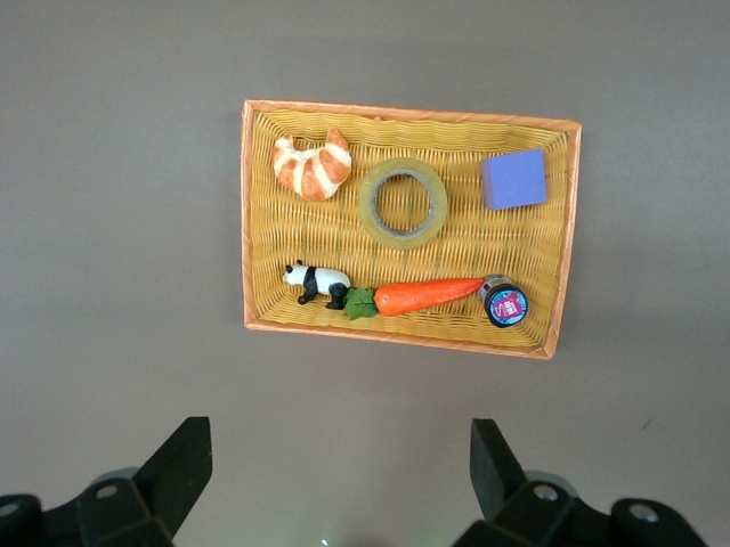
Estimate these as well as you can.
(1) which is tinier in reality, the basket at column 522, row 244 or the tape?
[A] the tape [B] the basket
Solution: [A]
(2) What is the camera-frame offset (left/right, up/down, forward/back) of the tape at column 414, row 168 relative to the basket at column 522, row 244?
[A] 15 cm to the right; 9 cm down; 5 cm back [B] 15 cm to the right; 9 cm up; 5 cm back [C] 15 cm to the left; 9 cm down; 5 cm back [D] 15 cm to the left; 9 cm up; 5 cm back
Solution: [D]
